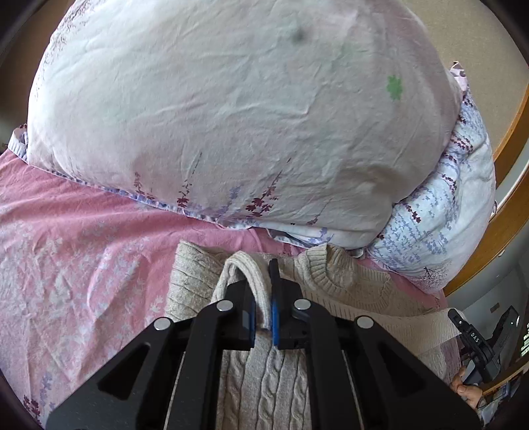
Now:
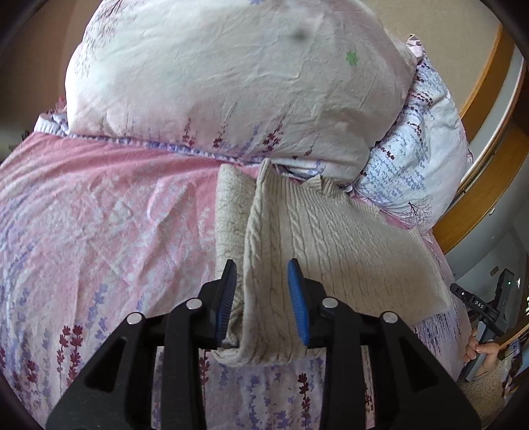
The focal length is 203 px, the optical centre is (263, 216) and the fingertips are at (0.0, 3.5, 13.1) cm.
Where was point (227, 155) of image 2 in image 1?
[200, 214]
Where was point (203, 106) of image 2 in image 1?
[152, 157]
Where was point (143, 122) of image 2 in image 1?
[87, 170]
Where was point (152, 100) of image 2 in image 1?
[90, 143]
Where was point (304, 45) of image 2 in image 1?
[322, 57]
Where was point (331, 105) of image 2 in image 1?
[356, 161]
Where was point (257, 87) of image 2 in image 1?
[235, 129]
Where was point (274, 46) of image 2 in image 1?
[269, 55]
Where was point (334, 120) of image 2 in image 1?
[357, 181]
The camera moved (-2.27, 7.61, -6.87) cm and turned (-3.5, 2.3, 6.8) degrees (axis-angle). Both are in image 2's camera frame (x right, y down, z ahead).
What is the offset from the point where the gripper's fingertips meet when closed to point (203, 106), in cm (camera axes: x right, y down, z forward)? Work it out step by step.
Same point in image 1: (152, 157)
Lens distortion: large, but it mostly cancels out here
Corrected for the turn = (152, 157) rotated by (3.5, -2.3, -6.8) degrees = (132, 156)
Parallax in x = 132 − 203 = -71 px
Pixels from centre = 132 − 263 = -131 px
Depth = (focal length × move right − pixels from centre × move ahead) ÷ parallax = (203 × (-2.27) − (-131) × (-6.87)) ÷ (-71) = (-460.81 − 899.97) ÷ (-71) = -1360.78 ÷ (-71) = 19.2 cm
Right of the camera ≈ -6.6 cm
Down from the camera ≈ -12.0 cm
From the fingertips = (right, down, depth) − fingertips = (-6.6, -12.0, 19.2) − (0.0, 3.5, 13.1) = (-6.6, -15.5, 6.1) cm
If I closed now, would that point be between the fingertips? no
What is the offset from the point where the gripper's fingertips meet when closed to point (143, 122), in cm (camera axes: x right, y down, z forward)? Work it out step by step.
Same point in image 1: (87, 170)
Lens distortion: too large to triangulate
Depth by eye ≈ 18.0 cm
Right of the camera ≈ -13.3 cm
Down from the camera ≈ -10.4 cm
From the fingertips = (right, down, depth) − fingertips = (-13.3, -10.4, 18.0) − (0.0, 3.5, 13.1) = (-13.3, -13.9, 4.9) cm
If I closed now, would that point be between the fingertips? no
